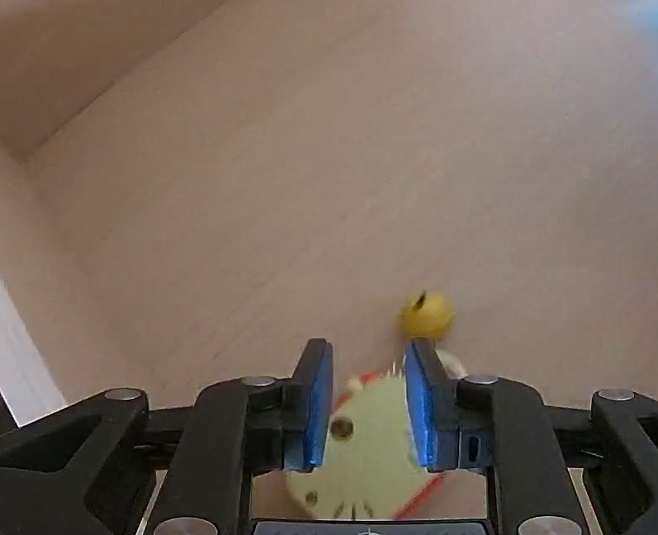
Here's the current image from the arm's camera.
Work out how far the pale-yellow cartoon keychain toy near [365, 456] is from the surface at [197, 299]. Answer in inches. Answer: Estimated: 3.4 inches.
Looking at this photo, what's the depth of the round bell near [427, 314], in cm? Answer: Approximately 21.8 centimeters.
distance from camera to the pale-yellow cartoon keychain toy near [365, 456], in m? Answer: Roughly 0.208 meters.
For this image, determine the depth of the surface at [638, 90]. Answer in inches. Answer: Its depth is about 9.6 inches.
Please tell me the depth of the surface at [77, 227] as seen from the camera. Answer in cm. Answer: Roughly 25.2 centimeters from the viewpoint.
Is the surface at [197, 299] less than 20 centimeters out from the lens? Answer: no
